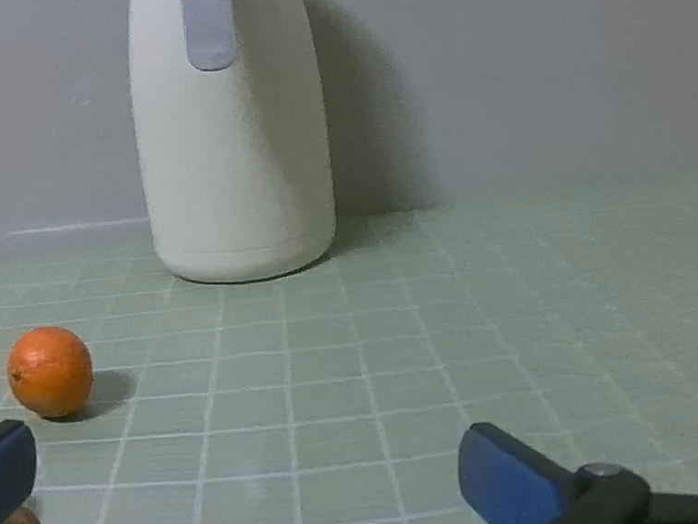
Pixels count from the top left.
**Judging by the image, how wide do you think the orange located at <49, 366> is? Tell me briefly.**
Looks like 40 millimetres.

